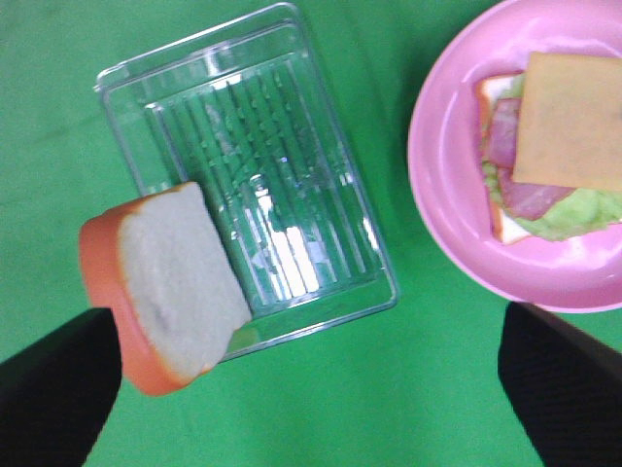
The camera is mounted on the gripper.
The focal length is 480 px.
- Would it be wrong to deny that the bread slice located at x=154, y=263 is to the right of the sandwich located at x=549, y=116, from the camera's perspective?
- no
- If the photo is trimmed a little at a time from the top, which of the bread slice located at x=154, y=263 or the sandwich gets cut off first?
- the sandwich
- If you pull the bread slice located at x=154, y=263 toward the centre of the photo, on which side of it are you, right or left?
- right
- Does a band rising from the image's bottom edge touch the sandwich before it touches the bread slice located at x=154, y=263?
- no
